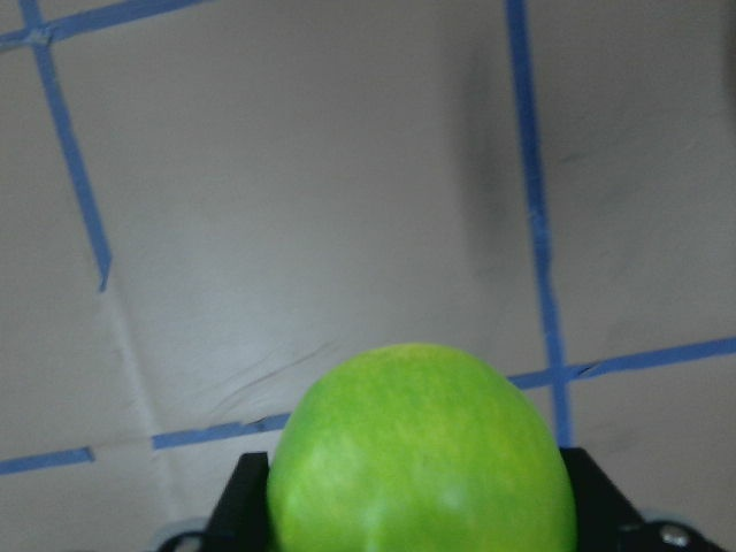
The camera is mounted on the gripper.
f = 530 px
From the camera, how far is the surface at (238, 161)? 29.3 centimetres.
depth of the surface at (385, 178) Approximately 29.3 centimetres.
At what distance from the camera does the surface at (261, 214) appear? Roughly 30.0 centimetres from the viewpoint.
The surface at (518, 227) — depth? Roughly 29.7 centimetres.
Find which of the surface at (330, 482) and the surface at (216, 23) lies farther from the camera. Probably the surface at (216, 23).
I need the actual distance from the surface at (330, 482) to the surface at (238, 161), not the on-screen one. Roughly 21.6 centimetres.
